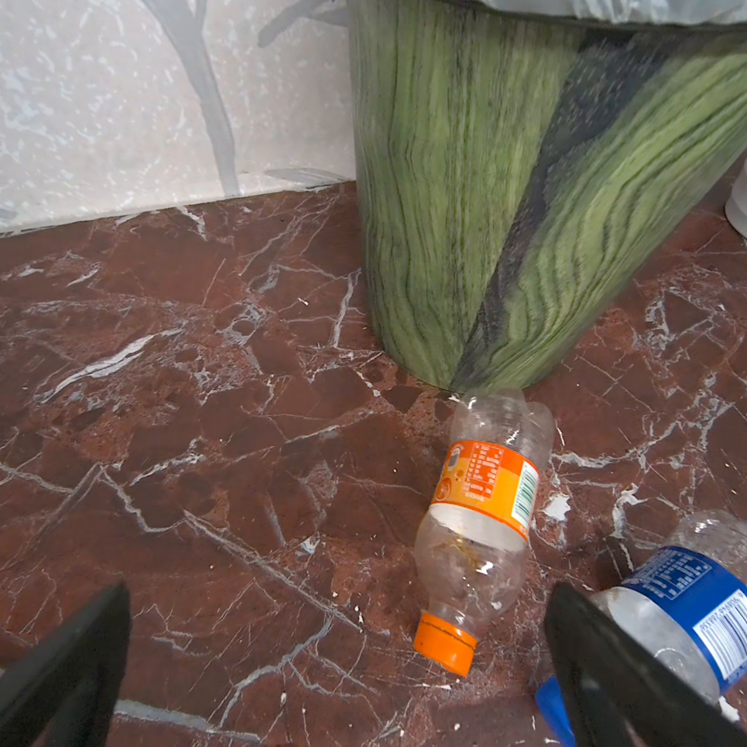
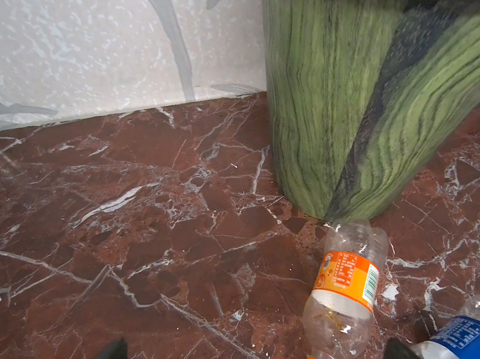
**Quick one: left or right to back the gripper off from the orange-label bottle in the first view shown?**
Left.

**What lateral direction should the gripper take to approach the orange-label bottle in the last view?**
Right.

